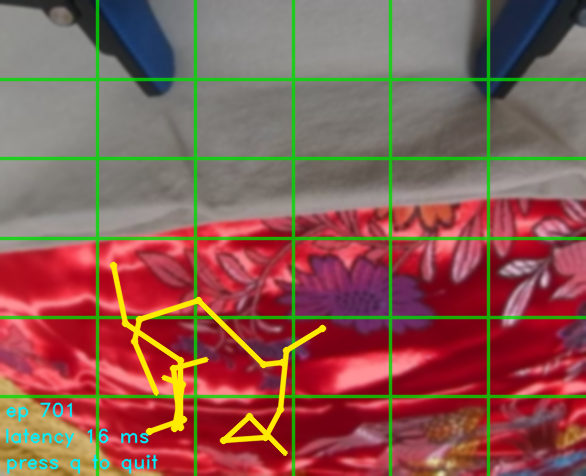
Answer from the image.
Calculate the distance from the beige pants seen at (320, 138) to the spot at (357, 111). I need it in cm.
~1.3 cm
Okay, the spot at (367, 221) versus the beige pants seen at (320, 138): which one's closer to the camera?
the beige pants seen at (320, 138)
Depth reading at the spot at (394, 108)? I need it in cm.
~9.5 cm
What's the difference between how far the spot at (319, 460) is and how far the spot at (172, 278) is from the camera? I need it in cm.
~19.5 cm
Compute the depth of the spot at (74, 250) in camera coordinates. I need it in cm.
~15.1 cm
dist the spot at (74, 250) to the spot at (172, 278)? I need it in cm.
~5.6 cm
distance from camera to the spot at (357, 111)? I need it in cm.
~9.6 cm
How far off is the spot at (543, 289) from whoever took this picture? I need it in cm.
~13.5 cm
